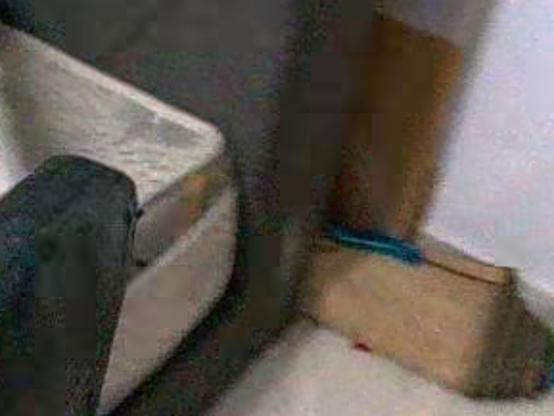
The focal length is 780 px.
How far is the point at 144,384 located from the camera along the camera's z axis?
0.87m

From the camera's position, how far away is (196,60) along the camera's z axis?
33.64 inches

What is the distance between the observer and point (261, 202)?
895 millimetres

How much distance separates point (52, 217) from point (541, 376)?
114.9cm

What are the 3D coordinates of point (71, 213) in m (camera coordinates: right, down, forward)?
(-0.021, 0.000, 0.082)

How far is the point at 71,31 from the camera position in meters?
0.93

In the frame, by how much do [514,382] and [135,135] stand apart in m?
0.63

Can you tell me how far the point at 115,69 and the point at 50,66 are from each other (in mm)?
72

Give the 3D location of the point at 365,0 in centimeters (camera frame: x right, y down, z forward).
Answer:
(10.1, -23.6, 87.0)

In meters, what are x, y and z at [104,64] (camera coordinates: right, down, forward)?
(-0.203, -0.170, 0.927)

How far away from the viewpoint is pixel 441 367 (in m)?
1.11

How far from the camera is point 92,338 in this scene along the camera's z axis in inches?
3.58

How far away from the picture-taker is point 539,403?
115.5 cm

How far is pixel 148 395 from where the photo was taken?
0.88 metres

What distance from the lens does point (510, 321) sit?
3.685ft
